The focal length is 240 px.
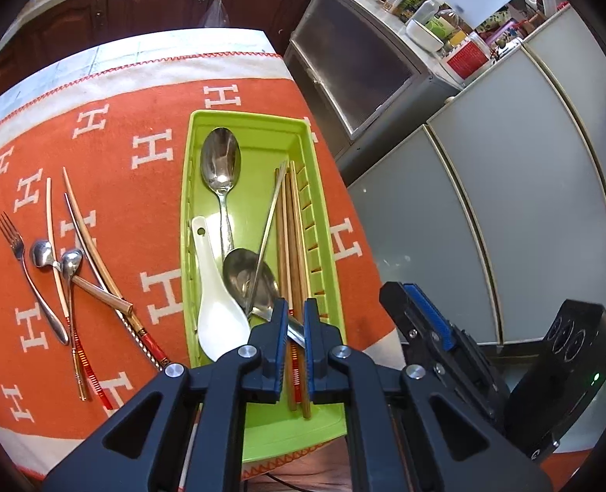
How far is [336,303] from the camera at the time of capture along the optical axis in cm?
18.4

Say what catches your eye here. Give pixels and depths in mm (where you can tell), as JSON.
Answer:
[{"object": "fork", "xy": [17, 247]}, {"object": "white ceramic spoon", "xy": [219, 318], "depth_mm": 174}, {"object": "large steel spoon", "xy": [221, 159], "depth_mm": 198}, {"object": "green tray", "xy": [195, 213], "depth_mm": 199}]

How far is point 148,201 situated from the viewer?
18.5cm

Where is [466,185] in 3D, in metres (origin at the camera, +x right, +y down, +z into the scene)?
(0.353, -0.126, 0.415)

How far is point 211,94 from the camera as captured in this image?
0.241m

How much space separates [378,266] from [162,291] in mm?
651

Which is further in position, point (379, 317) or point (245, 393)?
point (379, 317)

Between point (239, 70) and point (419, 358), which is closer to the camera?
point (419, 358)

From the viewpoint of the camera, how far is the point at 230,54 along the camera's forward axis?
27.2cm

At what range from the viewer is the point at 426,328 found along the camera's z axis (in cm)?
12.0

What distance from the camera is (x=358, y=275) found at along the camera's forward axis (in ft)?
0.829

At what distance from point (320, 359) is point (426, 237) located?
1.821 feet

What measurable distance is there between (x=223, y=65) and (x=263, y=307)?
1.084 feet

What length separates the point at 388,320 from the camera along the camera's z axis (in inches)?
10.04

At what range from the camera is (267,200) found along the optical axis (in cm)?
23.1

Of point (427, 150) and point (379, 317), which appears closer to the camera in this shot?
point (379, 317)

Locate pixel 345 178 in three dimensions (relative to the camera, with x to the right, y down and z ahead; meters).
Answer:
(0.154, -0.245, 0.842)

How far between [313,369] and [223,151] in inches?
7.66
